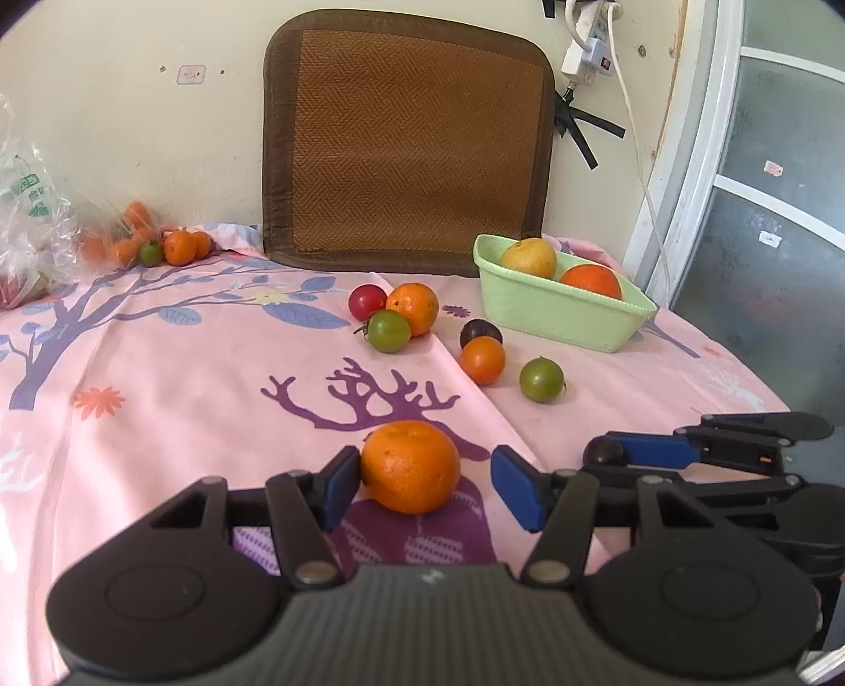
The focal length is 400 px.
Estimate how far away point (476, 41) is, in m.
0.37
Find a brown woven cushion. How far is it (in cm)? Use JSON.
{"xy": [409, 132], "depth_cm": 42.3}
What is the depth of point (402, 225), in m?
0.48
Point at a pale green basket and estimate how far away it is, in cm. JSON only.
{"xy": [547, 308], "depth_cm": 31.4}
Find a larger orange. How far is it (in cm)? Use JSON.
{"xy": [409, 460], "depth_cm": 13.9}
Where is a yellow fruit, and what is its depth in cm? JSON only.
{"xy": [532, 256], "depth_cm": 39.3}
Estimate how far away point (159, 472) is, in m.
0.14
